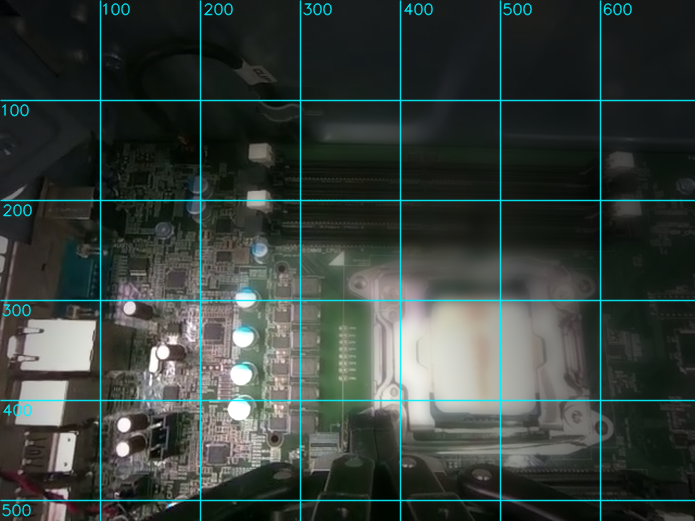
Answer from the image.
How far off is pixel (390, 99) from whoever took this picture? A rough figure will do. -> 167 millimeters
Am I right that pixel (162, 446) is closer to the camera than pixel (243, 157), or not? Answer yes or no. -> yes
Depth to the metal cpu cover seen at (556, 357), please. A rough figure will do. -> 166 millimeters
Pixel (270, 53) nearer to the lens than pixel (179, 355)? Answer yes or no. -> yes
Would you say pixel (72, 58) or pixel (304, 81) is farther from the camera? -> pixel (304, 81)
